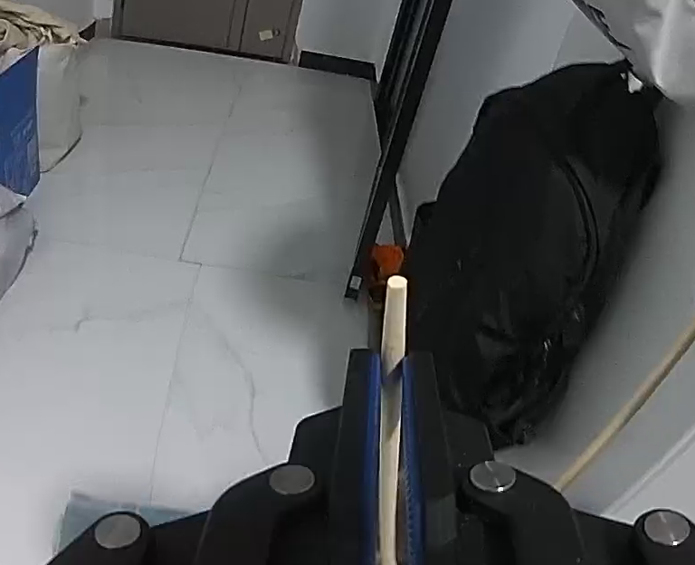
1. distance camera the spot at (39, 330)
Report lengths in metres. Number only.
0.997
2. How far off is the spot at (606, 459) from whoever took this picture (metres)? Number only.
0.500
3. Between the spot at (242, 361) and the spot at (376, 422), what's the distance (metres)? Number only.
1.017
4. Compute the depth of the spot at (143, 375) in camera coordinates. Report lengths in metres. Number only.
0.998
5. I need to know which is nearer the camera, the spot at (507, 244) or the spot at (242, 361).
spot at (507, 244)
